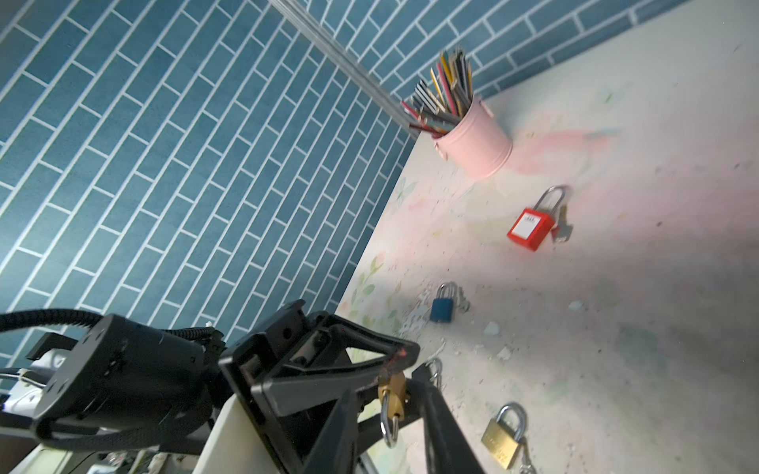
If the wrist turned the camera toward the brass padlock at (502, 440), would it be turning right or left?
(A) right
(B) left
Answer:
A
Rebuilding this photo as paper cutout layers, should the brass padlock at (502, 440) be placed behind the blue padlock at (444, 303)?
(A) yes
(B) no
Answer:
B
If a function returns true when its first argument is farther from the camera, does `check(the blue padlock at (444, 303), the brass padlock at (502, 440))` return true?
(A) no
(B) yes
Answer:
B
